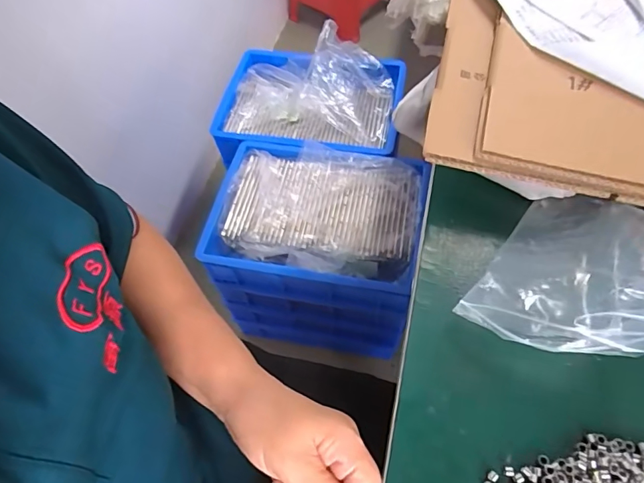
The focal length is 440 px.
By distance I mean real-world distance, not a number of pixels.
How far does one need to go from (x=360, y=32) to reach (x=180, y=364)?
1894mm

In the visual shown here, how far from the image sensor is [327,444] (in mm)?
280

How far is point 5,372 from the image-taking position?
176 millimetres

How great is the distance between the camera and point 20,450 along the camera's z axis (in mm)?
171

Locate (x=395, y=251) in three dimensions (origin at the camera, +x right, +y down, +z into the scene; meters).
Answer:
(0.137, 0.018, 0.820)

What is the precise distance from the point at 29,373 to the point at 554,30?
1.794 ft

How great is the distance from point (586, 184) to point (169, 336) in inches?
14.67

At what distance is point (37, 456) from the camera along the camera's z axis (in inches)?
6.90

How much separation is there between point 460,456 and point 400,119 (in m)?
0.328

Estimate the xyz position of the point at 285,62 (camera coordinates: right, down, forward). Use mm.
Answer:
(-93, -454, 1118)

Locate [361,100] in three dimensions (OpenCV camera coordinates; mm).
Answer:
(88, -315, 984)

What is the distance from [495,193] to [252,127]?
2.242 feet

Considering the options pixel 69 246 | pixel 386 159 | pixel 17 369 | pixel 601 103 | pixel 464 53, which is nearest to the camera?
pixel 17 369

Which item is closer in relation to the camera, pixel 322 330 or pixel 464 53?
pixel 464 53

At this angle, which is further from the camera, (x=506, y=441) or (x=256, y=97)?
(x=256, y=97)

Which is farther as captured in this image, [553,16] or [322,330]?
[322,330]

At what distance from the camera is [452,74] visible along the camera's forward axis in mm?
461

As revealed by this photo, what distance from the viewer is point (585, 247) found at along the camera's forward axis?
38.2 cm

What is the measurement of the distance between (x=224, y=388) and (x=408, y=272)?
1.854ft

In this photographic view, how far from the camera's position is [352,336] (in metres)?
1.026

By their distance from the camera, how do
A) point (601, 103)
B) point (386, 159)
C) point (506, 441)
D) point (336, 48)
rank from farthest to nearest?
point (336, 48) → point (386, 159) → point (601, 103) → point (506, 441)

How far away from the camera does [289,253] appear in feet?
2.727

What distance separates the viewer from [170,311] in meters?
0.341
